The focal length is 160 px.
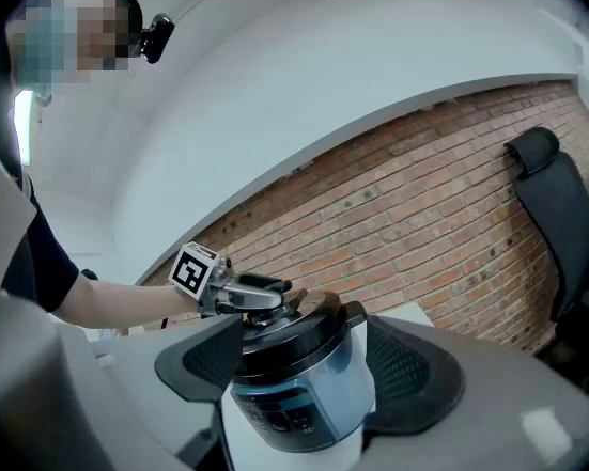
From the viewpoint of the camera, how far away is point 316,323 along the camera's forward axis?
0.644 ft

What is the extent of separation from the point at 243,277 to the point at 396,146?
2.323ft

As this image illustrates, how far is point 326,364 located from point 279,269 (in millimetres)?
559

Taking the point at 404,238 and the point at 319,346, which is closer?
the point at 319,346

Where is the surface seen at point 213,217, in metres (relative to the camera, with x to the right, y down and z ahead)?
(-0.417, -0.094, 0.779)

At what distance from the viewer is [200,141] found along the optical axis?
792 millimetres

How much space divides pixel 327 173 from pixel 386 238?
1.162 feet

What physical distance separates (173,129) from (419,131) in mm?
1588

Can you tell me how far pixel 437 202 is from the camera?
0.47 m

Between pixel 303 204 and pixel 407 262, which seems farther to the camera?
pixel 303 204

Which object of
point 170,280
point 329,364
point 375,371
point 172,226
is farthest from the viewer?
point 172,226

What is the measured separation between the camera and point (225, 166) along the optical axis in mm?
693

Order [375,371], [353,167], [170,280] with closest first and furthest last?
[375,371]
[170,280]
[353,167]

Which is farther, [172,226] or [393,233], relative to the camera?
[172,226]

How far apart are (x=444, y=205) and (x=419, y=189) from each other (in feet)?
0.37

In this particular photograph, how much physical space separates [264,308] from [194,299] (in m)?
0.12

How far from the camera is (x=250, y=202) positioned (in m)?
0.80

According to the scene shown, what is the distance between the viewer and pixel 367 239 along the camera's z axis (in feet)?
1.90

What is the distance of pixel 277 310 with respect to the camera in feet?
0.81

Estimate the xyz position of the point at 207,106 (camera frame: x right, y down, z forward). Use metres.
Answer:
(-0.557, -0.824, 0.799)

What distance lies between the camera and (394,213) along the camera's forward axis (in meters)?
0.54

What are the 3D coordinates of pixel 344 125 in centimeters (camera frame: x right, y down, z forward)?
(17.2, -38.6, 48.4)

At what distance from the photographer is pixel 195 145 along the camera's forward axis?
81.1 cm
